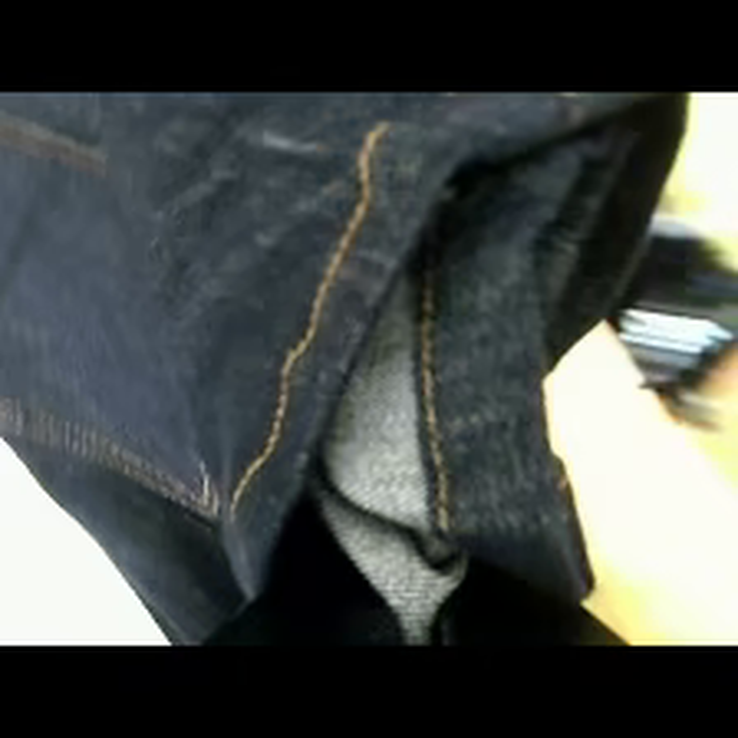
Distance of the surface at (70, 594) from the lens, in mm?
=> 339 mm
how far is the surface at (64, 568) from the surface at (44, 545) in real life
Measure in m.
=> 0.013 m
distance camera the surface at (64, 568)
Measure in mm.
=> 334 mm
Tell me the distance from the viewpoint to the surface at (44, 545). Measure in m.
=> 0.334 m
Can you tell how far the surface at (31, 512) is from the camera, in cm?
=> 32.8 cm
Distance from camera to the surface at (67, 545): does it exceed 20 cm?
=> yes
